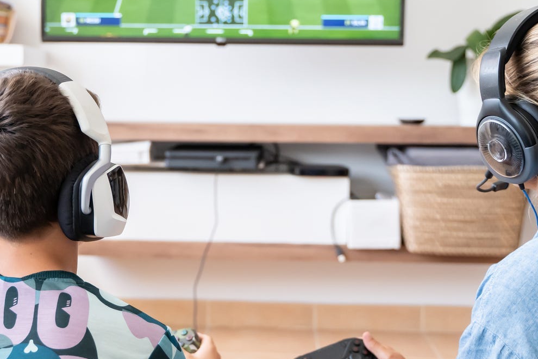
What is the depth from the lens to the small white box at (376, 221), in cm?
209.6
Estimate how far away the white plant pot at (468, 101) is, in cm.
219.5
